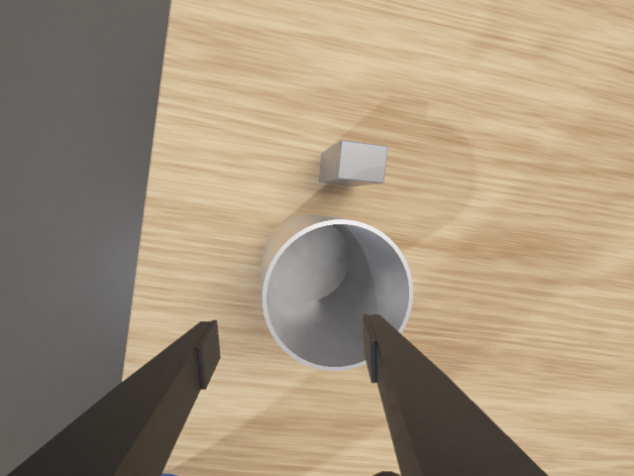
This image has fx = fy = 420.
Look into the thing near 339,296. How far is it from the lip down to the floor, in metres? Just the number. 0.173
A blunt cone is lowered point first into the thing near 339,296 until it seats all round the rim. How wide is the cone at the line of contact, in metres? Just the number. 0.099
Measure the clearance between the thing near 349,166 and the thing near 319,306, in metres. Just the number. 0.032
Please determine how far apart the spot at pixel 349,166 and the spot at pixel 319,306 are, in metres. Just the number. 0.159
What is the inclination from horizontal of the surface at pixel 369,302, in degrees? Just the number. 89
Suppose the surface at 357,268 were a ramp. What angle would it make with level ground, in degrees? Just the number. 88
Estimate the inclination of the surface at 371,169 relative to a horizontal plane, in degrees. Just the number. 0
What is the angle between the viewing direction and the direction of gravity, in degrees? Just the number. 10
